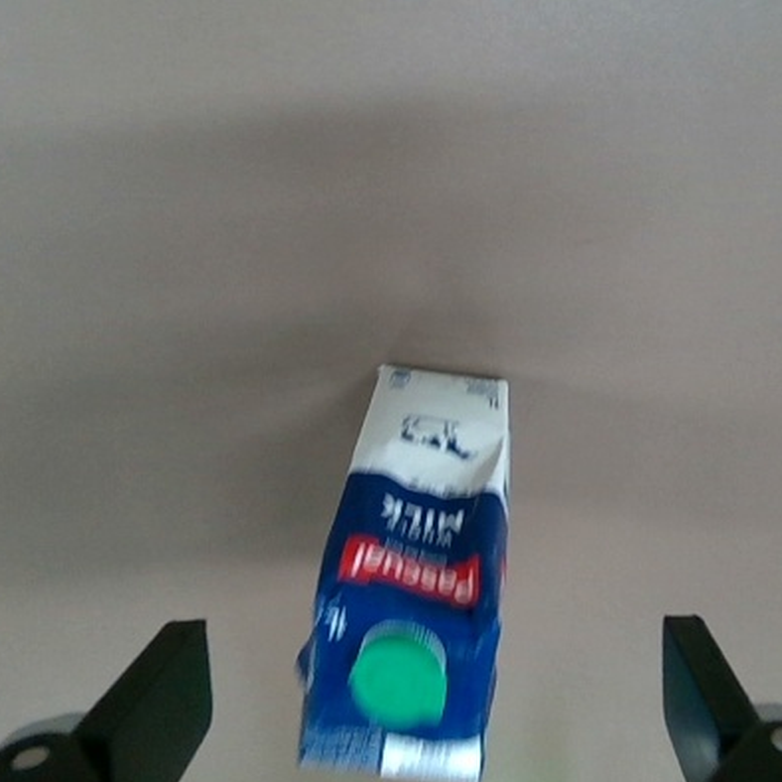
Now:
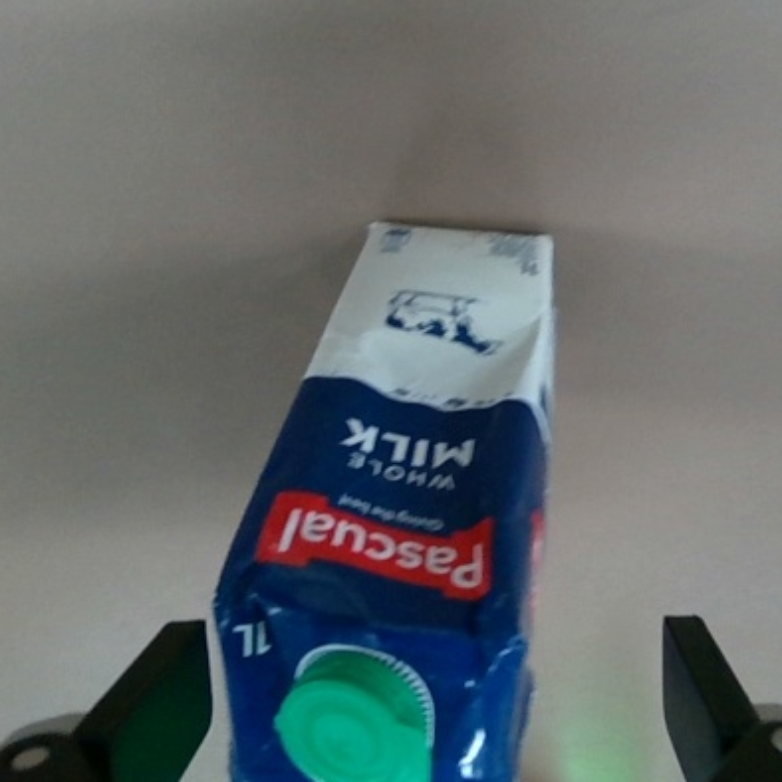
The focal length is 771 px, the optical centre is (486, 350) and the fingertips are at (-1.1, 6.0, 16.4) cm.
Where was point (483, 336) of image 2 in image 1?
[465, 447]
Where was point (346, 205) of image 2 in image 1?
[361, 350]
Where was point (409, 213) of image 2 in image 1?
[408, 360]
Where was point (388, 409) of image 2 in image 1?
[406, 495]
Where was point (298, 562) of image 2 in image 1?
[363, 582]
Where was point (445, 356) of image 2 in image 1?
[441, 460]
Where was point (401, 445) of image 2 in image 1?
[416, 517]
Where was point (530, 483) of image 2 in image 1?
[499, 541]
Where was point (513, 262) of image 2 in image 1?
[483, 398]
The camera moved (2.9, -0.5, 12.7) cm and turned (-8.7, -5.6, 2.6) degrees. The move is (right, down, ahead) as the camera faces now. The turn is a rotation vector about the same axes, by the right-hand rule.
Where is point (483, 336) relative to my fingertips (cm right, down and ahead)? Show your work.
Match in image 1: (465, 447)
Lens distortion: small
Corrected for the turn = (465, 447) rotated by (8.7, 5.6, -2.6) degrees = (542, 329)
Parallax in x = 542 - 483 = 59 px
Pixels from centre = 542 - 486 = 56 px
Depth = (focal length × move right - pixels from centre × move ahead) / parallax = (771 × 2.9 - 56 × 12.7) / 59 = (2235.9 - 711.2) / 59 = 1524.7 / 59 = 25.8 cm
Right of the camera = (x - centre x) × depth / focal length = (483 - 486) × 25.8 / 771 = -0.1 cm
Down from the camera = (y - centre y) × depth / focal length = (336 - 350) × 25.8 / 771 = -0.5 cm
Offset = (right, down, depth) - fingertips = (-0.1, -0.5, 25.8) - (-1.1, 6.0, 16.4) = (1.0, -6.5, 9.4) cm
Would the fingertips close on that exact spot? no
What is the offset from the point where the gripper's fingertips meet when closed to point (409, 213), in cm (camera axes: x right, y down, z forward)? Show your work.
Match in image 1: (408, 360)
Lens distortion: small
Corrected for the turn = (408, 360) rotated by (8.7, 5.6, -2.6) degrees = (481, 244)
Parallax in x = 481 - 409 = 72 px
Pixels from centre = 481 - 486 = -5 px
Depth = (focal length × move right - pixels from centre × move ahead) / parallax = (771 × 2.9 - (-5) × 12.7) / 72 = (2235.9 - (-63.5)) / 72 = 2299.4 / 72 = 31.9 cm
Right of the camera = (x - centre x) × depth / focal length = (409 - 486) × 31.9 / 771 = -3.2 cm
Down from the camera = (y - centre y) × depth / focal length = (213 - 350) × 31.9 / 771 = -5.7 cm
Offset = (right, down, depth) - fingertips = (-3.2, -5.7, 31.9) - (-1.1, 6.0, 16.4) = (-2.1, -11.7, 15.5) cm
Would the fingertips close on that exact spot? no
